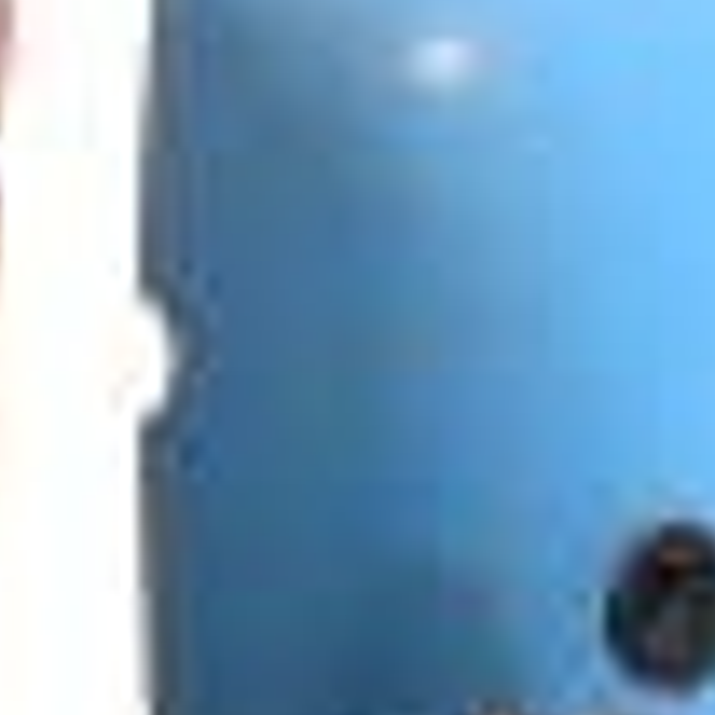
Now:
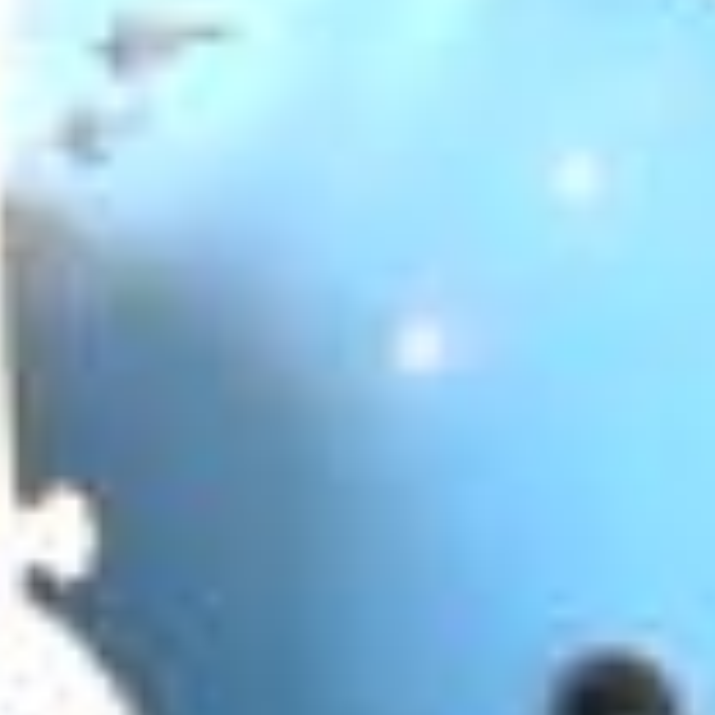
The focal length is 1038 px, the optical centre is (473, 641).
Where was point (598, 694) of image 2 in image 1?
[660, 569]
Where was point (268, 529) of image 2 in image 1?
[355, 342]
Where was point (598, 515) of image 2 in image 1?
[703, 374]
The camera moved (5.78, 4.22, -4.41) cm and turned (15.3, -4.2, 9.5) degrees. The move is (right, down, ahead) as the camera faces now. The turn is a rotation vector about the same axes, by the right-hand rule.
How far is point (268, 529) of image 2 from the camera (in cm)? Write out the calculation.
Match in image 1: (355, 342)
Lens distortion: too large to triangulate
Depth ~ 40.2 cm
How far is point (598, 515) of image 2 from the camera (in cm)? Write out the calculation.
Match in image 1: (703, 374)
Lens distortion: too large to triangulate
Depth ~ 46.5 cm
